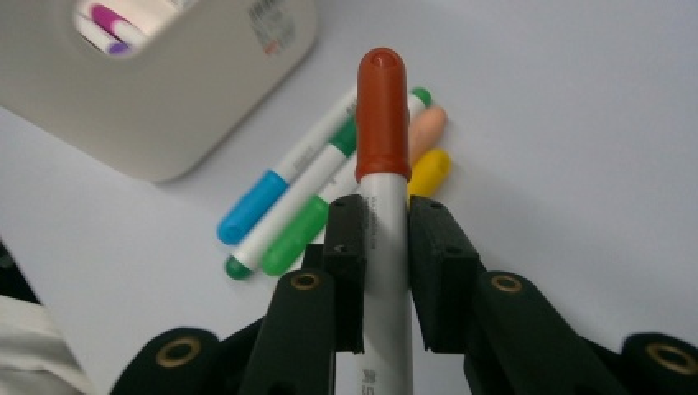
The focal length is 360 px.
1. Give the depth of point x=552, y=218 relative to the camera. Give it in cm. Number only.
17.8
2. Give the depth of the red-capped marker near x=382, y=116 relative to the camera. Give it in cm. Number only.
11.2
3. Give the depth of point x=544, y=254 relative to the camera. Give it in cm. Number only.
17.2
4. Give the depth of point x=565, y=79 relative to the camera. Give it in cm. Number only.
20.8
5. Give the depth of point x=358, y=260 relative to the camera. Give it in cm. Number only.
7.4
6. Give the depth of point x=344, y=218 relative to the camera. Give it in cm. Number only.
9.0
